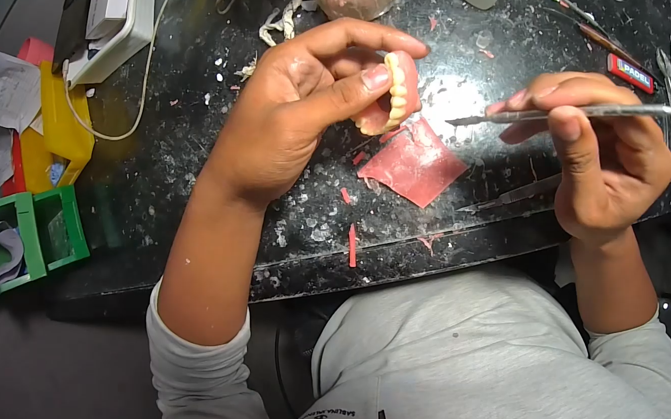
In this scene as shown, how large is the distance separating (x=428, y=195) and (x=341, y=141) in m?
0.087

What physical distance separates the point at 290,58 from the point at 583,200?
0.178 metres

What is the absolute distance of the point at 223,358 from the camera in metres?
0.250

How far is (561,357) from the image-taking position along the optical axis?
0.203 metres

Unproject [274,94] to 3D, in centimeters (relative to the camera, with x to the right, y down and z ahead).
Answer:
(-3.6, -6.4, 16.5)

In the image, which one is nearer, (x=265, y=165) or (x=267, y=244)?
(x=265, y=165)

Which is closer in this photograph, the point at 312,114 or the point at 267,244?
the point at 312,114

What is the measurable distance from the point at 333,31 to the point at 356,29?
0.013 m

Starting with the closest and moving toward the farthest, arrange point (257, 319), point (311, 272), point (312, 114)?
point (312, 114) < point (311, 272) < point (257, 319)

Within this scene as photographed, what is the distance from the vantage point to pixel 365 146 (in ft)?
0.843

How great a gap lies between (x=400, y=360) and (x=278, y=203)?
19.4cm

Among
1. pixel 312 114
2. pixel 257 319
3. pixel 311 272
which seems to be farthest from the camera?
pixel 257 319

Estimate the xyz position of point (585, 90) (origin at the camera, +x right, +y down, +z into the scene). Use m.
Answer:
(0.108, -0.056, 0.097)

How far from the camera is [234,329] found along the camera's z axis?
25.8 centimetres

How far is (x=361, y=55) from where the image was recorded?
185 mm

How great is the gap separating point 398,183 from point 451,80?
0.103m

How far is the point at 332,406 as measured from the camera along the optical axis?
0.252 metres

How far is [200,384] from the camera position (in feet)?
0.823

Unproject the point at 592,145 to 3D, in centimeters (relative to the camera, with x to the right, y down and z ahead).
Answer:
(12.2, -3.4, 10.9)

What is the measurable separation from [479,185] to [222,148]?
0.665 ft

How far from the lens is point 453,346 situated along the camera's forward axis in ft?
0.873

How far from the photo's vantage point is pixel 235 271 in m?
0.235
